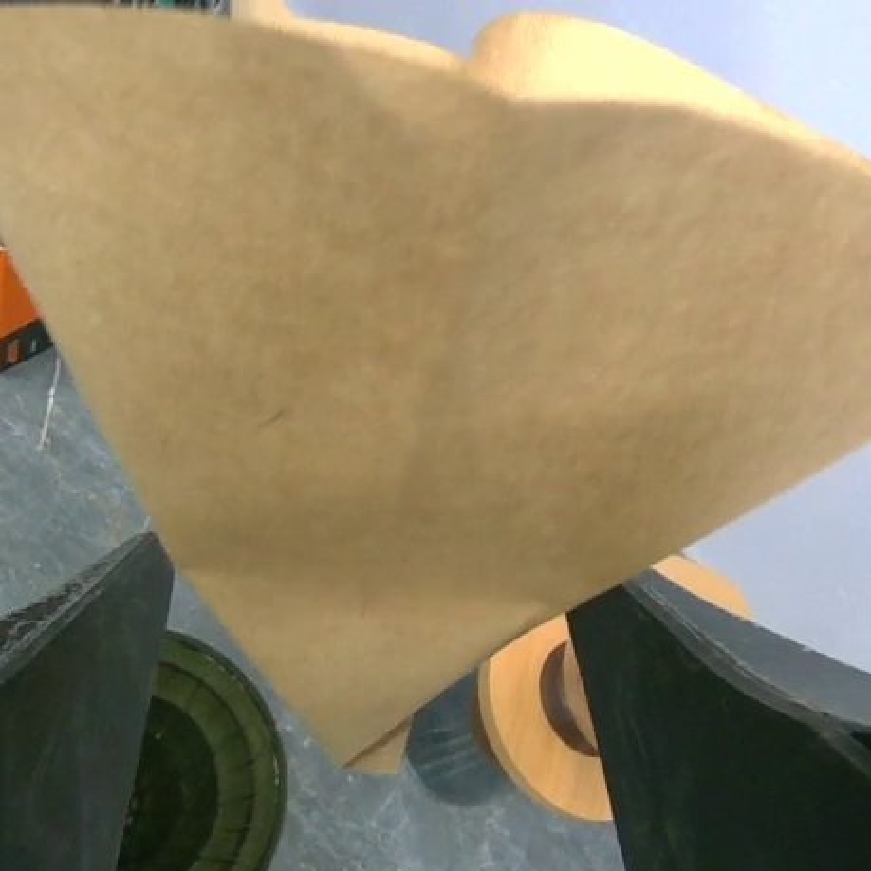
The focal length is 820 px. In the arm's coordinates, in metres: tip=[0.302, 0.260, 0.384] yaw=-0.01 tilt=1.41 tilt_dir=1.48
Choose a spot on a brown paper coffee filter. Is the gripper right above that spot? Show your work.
Brown paper coffee filter: pixel (482, 308)
Going straight down, the gripper lands at: (87, 792)
Offset right in the picture ≈ -0.022 m, after correcting for the viewing angle (in raw pixels, the point is right of the landing spot)
Offset up in the picture ≈ -0.009 m, after correcting for the viewing angle (in raw pixels, the point is above the landing spot)
Picture right, in the arm's axes = (cos(yaw), sin(yaw)) = (cos(-0.01), sin(-0.01)) = (1.000, -0.010)
Picture up, in the arm's axes = (-sin(yaw), cos(yaw)) = (0.010, 1.000)
Move = offset right * picture right + offset up * picture up = -0.022 * (1.000, -0.010) + (-0.009) * (0.010, 1.000) = (-0.022, -0.009) m
Target = tip + move = (0.302, 0.260) + (-0.022, -0.009) = (0.280, 0.251) m
Distance to move = sqrt((-0.022)^2 + (-0.009)^2) = 0.024 m
Lined up (within 0.02 m)? 0.024 >= 0.02, so no
